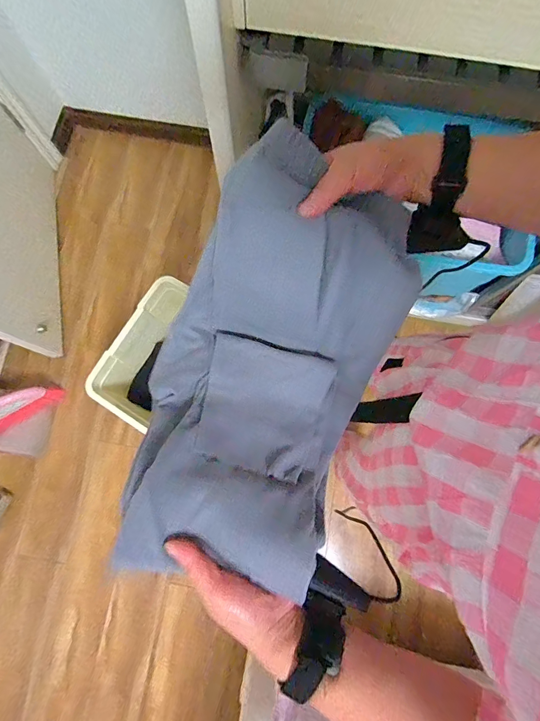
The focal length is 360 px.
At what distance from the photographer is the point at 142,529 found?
0.30m

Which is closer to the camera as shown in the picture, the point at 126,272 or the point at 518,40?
the point at 518,40

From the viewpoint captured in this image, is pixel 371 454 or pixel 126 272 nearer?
pixel 371 454

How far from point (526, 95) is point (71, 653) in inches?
75.04

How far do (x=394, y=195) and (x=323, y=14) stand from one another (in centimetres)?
42.2

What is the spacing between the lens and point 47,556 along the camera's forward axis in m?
1.28

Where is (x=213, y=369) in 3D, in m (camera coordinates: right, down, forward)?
(-0.062, 0.010, 0.399)

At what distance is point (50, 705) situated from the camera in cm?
114.6

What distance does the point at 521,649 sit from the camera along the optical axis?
7.53 inches

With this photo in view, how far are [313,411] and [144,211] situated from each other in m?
1.38

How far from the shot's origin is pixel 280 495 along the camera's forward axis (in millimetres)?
338

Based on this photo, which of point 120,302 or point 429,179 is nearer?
point 429,179

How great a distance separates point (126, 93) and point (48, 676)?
2114 millimetres

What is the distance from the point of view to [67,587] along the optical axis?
127.8cm

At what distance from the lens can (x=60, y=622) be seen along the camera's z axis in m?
1.24

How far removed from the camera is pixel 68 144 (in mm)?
1558

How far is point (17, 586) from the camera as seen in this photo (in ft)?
4.03

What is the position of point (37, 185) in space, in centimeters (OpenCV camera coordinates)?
(-92.8, -70.1, 145.2)

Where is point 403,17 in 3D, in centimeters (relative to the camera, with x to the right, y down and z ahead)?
(19.8, -50.7, 53.6)

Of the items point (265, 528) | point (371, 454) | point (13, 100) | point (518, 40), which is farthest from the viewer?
point (13, 100)

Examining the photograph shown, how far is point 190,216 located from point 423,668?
5.015 ft

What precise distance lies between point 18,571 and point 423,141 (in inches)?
63.92

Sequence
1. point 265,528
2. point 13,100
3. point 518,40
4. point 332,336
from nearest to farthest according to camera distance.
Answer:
point 265,528 → point 332,336 → point 518,40 → point 13,100
